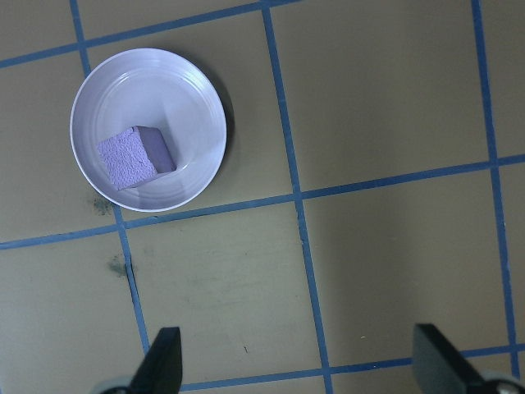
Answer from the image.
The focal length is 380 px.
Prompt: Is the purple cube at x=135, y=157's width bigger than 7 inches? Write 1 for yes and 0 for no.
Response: 0

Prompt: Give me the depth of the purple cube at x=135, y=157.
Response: Roughly 0.424 meters from the viewpoint.

